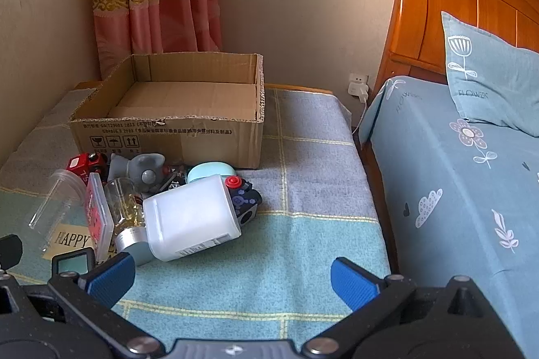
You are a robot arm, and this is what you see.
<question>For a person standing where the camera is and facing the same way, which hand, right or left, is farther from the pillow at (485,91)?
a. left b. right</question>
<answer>a</answer>
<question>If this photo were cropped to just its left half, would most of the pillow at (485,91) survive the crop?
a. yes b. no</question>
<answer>b</answer>
